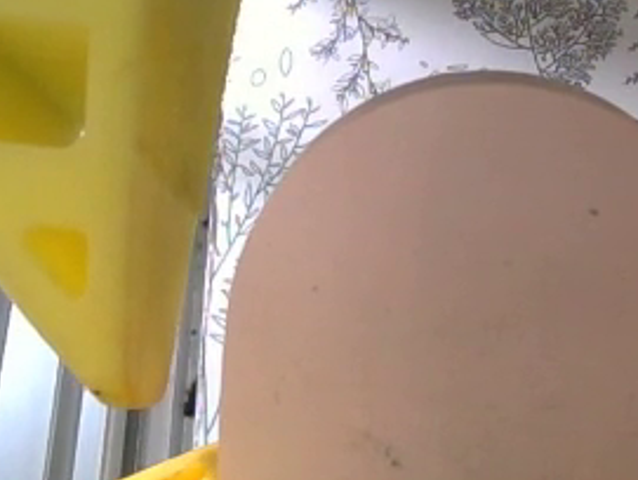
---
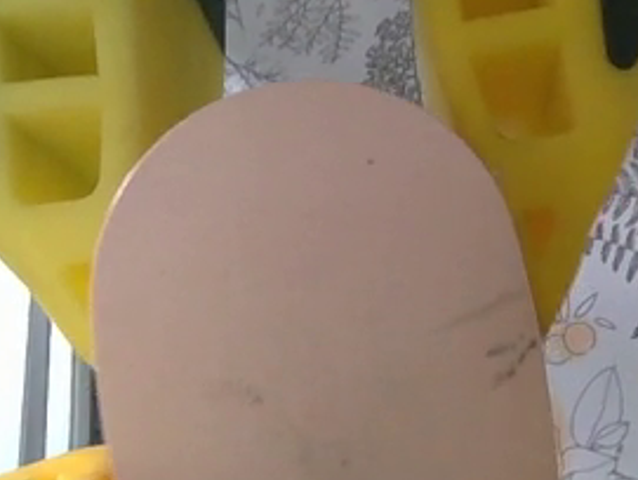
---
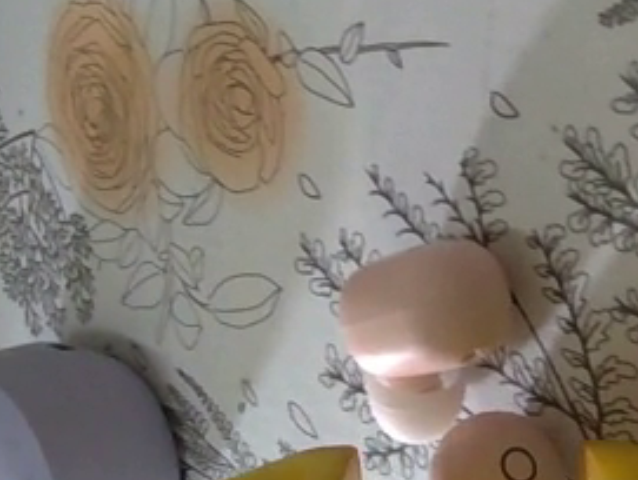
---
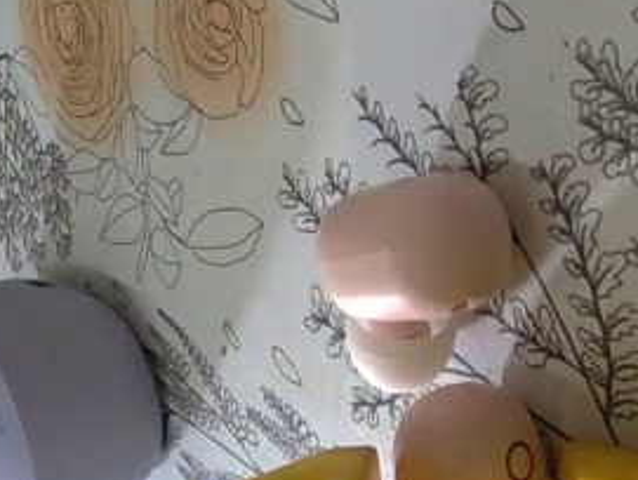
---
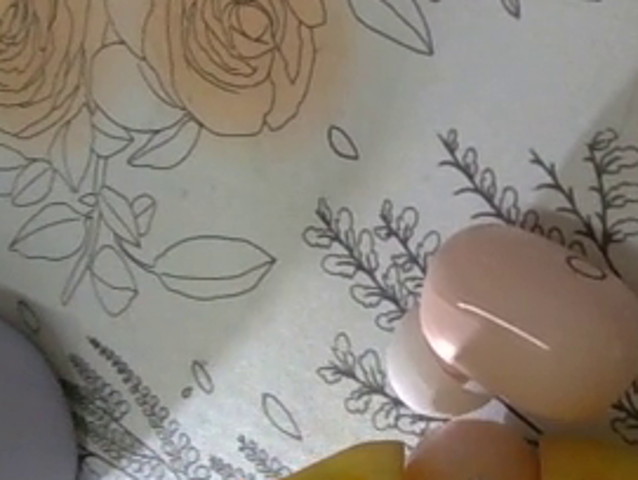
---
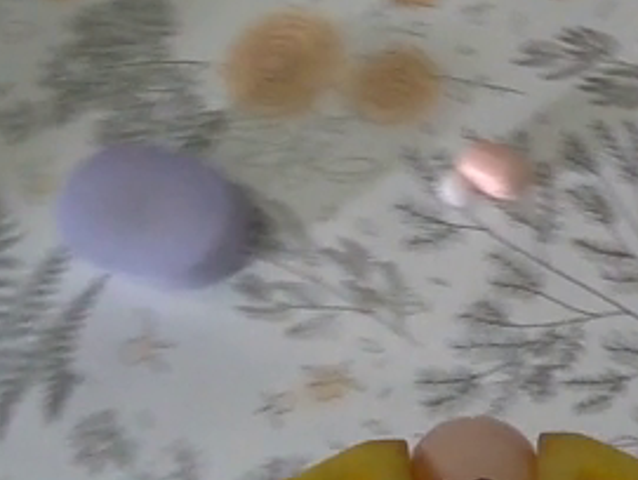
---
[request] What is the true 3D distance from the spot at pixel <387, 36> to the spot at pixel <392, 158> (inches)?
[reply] approx. 1.8 inches
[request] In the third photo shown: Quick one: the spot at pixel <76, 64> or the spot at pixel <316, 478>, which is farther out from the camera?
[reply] the spot at pixel <76, 64>
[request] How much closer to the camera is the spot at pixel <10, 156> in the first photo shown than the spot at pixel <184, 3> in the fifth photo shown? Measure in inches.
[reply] 1.5 inches
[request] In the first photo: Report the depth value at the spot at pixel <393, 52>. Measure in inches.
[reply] approx. 12.4 inches
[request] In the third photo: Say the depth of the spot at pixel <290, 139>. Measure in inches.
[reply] approx. 5.2 inches
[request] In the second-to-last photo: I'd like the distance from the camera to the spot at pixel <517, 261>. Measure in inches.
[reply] approx. 3.2 inches
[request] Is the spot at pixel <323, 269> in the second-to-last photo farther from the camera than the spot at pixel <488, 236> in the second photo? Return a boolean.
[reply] true
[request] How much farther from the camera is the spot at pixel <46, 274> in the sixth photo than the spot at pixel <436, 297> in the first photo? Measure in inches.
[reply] 10.1 inches
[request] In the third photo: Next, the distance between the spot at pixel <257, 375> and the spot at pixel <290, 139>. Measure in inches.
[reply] approx. 1.6 inches
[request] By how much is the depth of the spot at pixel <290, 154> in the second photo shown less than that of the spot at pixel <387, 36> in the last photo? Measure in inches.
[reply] 8.7 inches
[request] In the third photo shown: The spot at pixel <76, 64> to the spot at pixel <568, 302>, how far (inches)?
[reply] approx. 4.4 inches
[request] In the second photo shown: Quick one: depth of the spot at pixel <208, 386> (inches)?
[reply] approx. 3.3 inches
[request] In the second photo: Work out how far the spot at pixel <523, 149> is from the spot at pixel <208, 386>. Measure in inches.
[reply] approx. 1.6 inches
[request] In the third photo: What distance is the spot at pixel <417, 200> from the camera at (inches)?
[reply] approx. 4.5 inches
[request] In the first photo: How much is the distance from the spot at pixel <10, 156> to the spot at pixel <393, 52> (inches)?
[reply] approx. 9.9 inches
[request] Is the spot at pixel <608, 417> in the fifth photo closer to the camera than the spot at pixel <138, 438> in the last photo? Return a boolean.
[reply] true
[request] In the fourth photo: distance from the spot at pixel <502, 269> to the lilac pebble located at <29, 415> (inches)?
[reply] approx. 3.5 inches
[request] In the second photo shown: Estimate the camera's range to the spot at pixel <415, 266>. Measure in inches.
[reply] approx. 3.3 inches
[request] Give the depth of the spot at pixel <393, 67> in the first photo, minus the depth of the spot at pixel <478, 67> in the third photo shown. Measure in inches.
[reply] 8.4 inches
